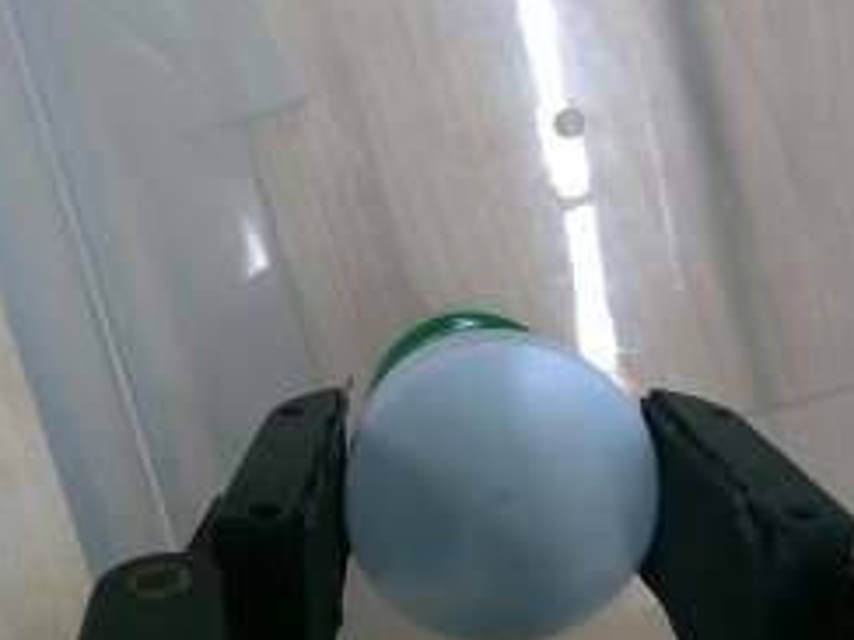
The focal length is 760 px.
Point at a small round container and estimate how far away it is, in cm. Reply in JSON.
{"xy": [502, 498], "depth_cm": 8.9}
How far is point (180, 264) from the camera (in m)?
0.168
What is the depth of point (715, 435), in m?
0.088
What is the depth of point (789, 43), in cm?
16.0
